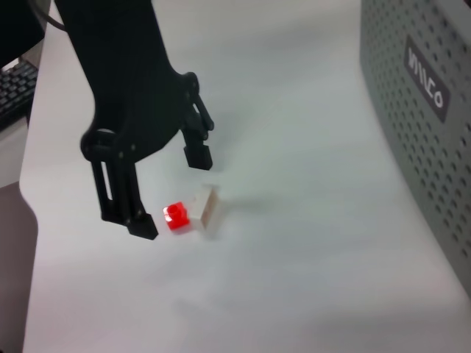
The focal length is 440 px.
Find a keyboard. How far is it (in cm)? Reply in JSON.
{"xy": [18, 89], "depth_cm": 76.1}
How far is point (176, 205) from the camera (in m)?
0.34
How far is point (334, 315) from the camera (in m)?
0.28
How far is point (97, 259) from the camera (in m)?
0.33
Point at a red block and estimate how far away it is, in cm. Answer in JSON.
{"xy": [176, 215], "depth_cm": 33.1}
